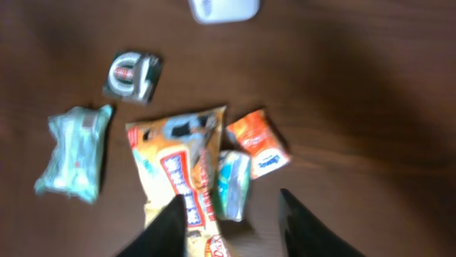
**Compute the distance along the gripper's forward axis from the finger tips to the teal packet at (70, 177). Round it.**
0.16 m

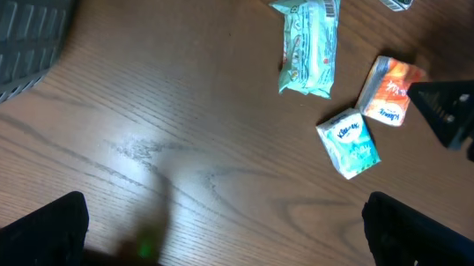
**Compute the distance along the gripper's forward axis from the finger tips to the small teal packet at (343, 132). Round it.**
0.22 m

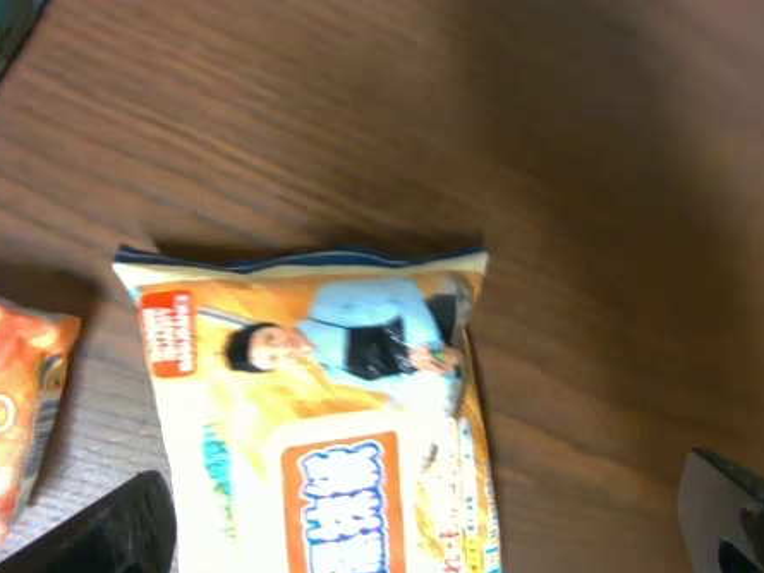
**Compute the distance along the gripper's forward axis from the finger tips to the packet at (308, 345). Round it.**
0.09 m

